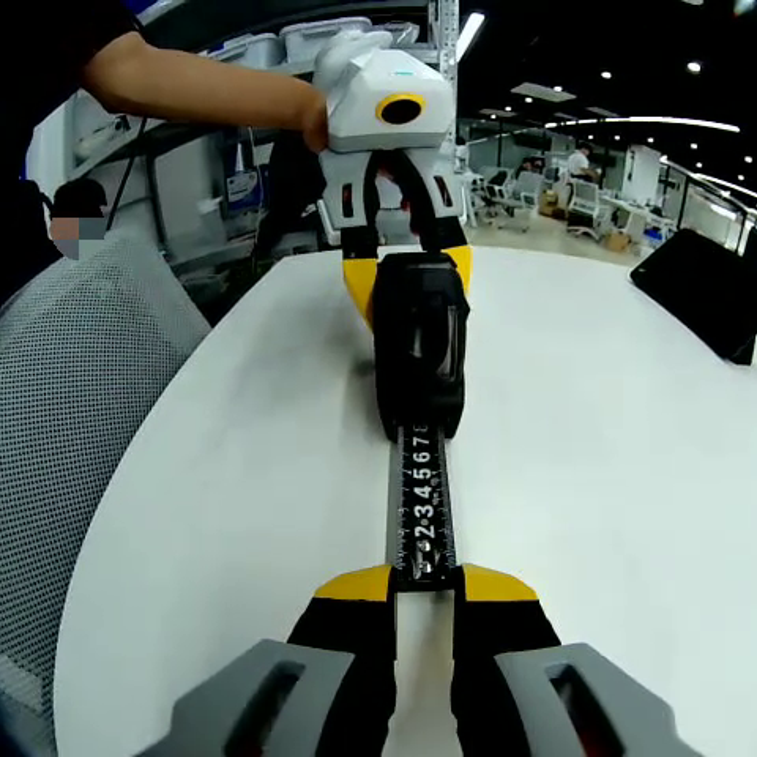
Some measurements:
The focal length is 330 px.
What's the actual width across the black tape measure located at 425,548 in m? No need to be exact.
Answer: 0.02 m
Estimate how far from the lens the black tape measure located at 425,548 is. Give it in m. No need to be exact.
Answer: 0.12 m
